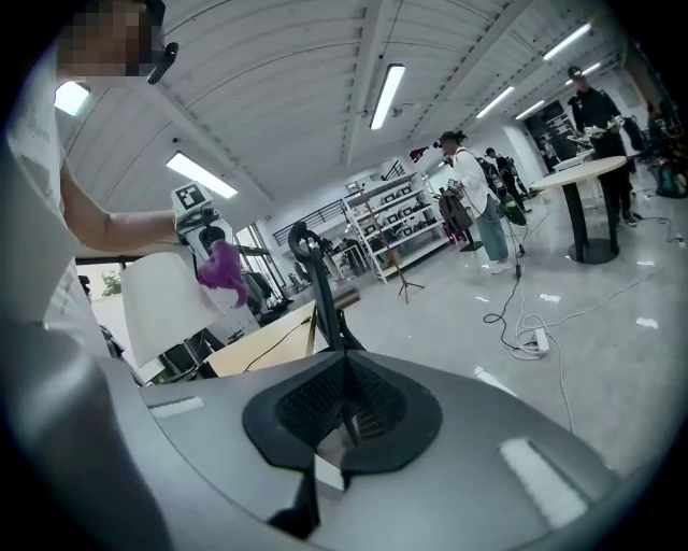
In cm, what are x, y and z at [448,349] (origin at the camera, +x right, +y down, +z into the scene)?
(73.2, 55.6, 100.4)

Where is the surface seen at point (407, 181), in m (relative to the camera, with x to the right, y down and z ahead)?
(1.397, -2.116, 3.364)

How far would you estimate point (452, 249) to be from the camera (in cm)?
297.9

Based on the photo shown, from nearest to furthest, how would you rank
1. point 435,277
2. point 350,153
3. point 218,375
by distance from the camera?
point 218,375 → point 435,277 → point 350,153

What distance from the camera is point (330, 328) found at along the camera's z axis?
563mm

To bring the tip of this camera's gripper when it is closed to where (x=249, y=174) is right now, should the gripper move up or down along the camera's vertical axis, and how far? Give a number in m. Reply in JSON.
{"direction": "up", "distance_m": 1.692}

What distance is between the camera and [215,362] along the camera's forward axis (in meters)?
0.710

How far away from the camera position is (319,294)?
1.826 ft

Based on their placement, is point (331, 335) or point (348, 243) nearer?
point (331, 335)

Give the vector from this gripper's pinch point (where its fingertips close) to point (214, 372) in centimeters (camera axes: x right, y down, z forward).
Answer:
(-27.1, 15.6, 14.3)

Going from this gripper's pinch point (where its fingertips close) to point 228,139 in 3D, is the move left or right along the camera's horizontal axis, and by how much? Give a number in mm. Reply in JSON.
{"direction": "left", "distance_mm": 1458}

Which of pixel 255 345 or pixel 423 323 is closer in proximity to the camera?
pixel 255 345

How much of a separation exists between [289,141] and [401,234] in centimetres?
273.2

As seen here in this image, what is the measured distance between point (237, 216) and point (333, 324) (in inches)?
156.28

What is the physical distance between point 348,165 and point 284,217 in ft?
8.697

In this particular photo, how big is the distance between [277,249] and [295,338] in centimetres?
486.2

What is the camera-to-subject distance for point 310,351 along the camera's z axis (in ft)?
1.493

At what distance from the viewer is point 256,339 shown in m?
0.814

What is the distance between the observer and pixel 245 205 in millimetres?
3012

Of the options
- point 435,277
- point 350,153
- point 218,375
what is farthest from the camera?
point 350,153

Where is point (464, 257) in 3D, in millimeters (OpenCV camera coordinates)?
(1882, -237, 2280)

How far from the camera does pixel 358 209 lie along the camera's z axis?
3067mm

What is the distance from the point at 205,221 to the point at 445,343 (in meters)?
1.470

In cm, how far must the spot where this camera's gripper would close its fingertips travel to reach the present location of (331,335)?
49.6

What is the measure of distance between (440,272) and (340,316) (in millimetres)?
2136

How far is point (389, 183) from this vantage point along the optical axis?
3103 millimetres
